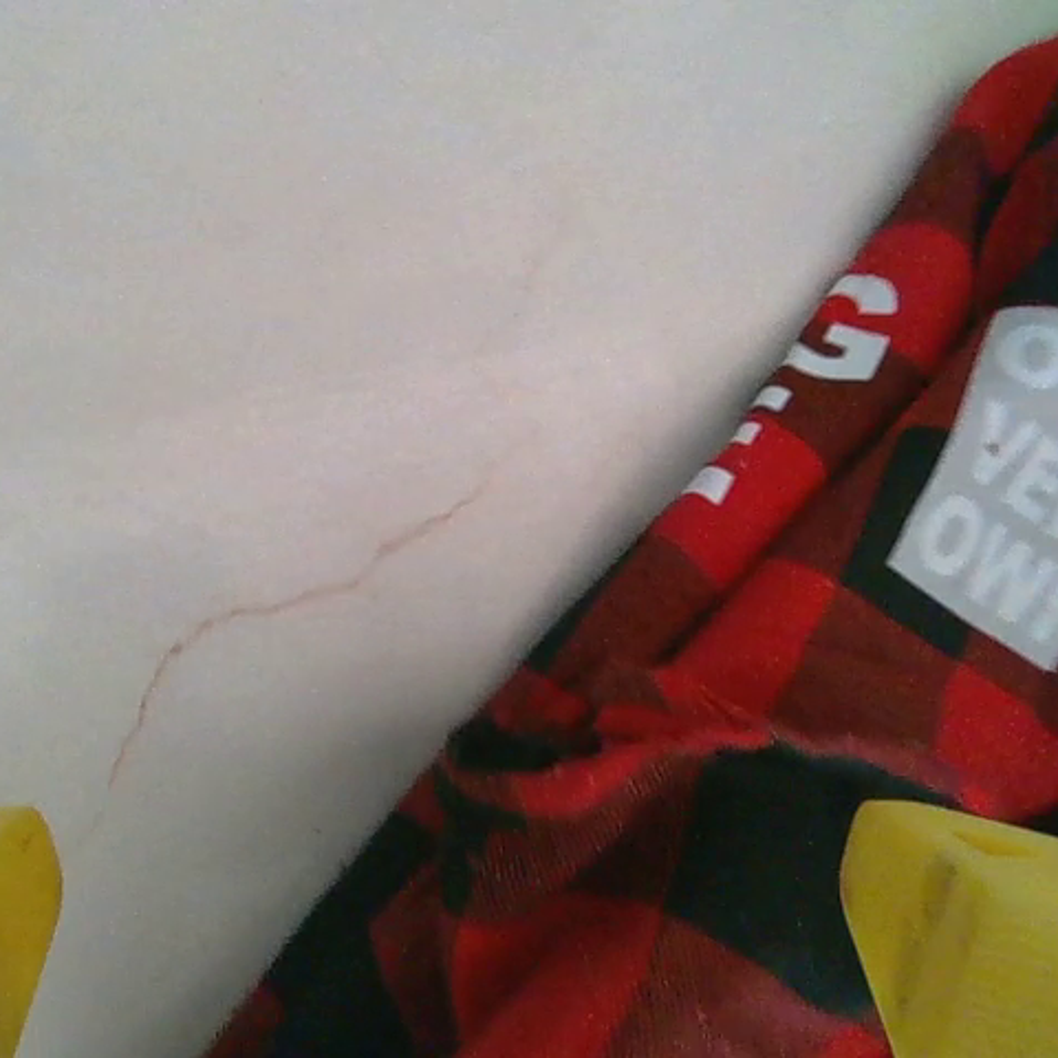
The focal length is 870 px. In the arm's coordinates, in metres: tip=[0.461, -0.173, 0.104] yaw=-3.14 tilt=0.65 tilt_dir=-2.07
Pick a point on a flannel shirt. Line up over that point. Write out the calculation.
Flannel shirt: at (862, 616)
Where the gripper would land: (310, 752)
Offset right in the image ≈ 0.109 m
Offset up in the image ≈ 0.024 m
Image right, in the arm's axes = (cos(yaw), sin(yaw)) = (cos(-3.14), sin(-3.14)) = (-1.000, -0.002)
Image up, in the arm's axes = (-sin(yaw), cos(yaw)) = (0.002, -1.000)
Move = offset right × image right + offset up × image up = 0.109 × (-1.000, -0.002) + 0.024 × (0.002, -1.000) = (-0.109, -0.024) m
Goal = tip + move = (0.461, -0.173) + (-0.109, -0.024) = (0.352, -0.197) m
Length of the move = √((-0.109)² + (-0.024)²) = 0.112 m
Already lined up (within 0.02 m)? 0.112 ≥ 0.02, so no
